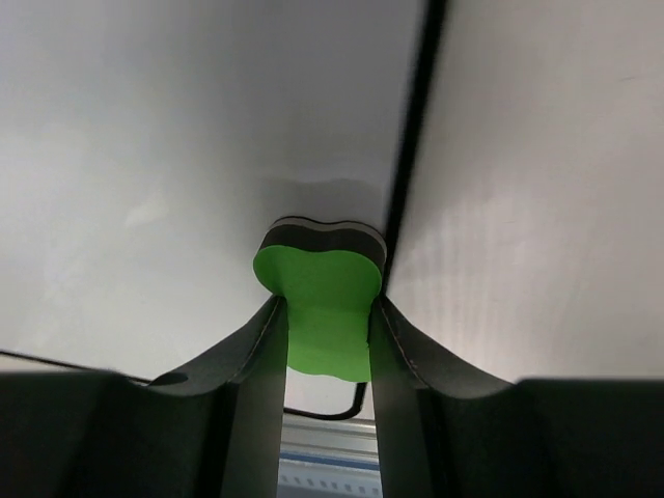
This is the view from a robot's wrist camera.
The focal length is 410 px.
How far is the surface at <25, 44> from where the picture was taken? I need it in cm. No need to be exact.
Somewhere near 11 cm.
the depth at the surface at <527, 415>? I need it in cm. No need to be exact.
Looks like 4 cm.
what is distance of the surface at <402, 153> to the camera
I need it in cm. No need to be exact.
Close to 11 cm.
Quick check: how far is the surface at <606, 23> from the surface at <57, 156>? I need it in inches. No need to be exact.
Around 6 in, point to point.
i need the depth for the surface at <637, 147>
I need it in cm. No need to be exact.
Maybe 10 cm.
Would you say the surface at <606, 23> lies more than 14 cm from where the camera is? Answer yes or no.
no
